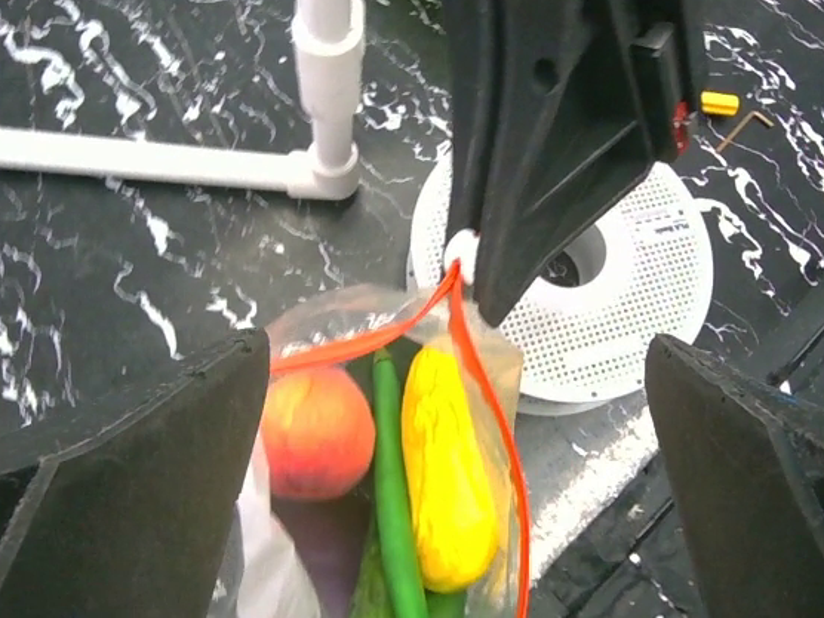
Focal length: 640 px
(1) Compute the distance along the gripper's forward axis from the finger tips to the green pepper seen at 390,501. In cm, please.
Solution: 2.6 cm
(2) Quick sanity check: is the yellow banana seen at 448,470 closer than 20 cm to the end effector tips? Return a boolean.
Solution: True
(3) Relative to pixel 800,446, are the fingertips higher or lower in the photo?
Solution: Higher
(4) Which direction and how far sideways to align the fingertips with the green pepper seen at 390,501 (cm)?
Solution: 3.2 cm left
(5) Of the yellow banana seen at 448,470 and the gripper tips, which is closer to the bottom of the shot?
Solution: The yellow banana seen at 448,470
